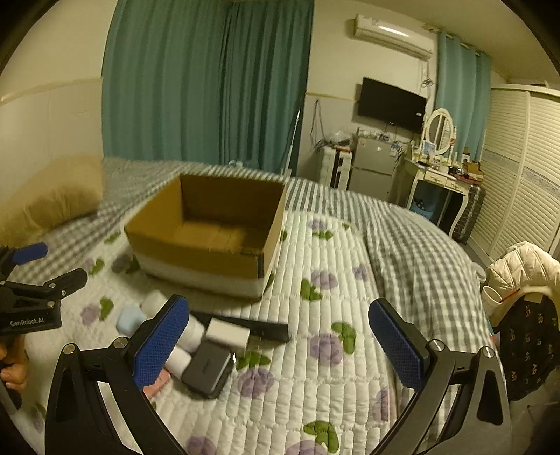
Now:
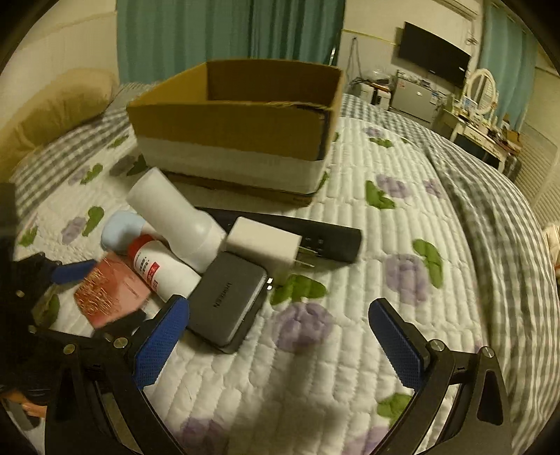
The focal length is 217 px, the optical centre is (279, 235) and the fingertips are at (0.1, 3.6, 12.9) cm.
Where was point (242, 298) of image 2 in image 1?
[217, 368]
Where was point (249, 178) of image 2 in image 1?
[216, 288]
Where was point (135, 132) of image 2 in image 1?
[128, 238]
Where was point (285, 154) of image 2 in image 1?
[237, 276]
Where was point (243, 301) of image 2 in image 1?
[218, 370]
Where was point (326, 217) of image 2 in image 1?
[271, 310]
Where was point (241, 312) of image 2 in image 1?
[217, 375]
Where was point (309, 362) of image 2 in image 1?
[260, 402]
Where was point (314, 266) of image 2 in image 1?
[262, 346]
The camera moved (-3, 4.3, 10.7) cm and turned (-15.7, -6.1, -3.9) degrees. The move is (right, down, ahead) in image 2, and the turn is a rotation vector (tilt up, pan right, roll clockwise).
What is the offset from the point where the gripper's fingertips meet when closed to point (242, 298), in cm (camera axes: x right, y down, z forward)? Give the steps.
In image 1: (217, 368)
Lens distortion: too large to triangulate
Depth: about 13.5 cm
Right of the camera: about -2.4 cm
Down from the camera: about 4.1 cm
From the fingertips = (right, down, depth) - fingertips = (-2.4, 4.1, 13.5) - (0.1, 3.6, 12.9) = (-2.5, 0.5, 0.6) cm
Would closing now pinch that exact spot? maybe
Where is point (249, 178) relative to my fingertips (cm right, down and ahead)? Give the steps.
In image 1: (216, 288)
Lens distortion: too large to triangulate
Depth: about 20.0 cm
Right of the camera: about -2.9 cm
Down from the camera: about -5.4 cm
From the fingertips = (right, down, depth) - fingertips = (-2.9, -5.4, 20.0) - (0.1, 3.6, 12.9) = (-3.0, -9.0, 7.1) cm
Would closing now pinch that exact spot? no
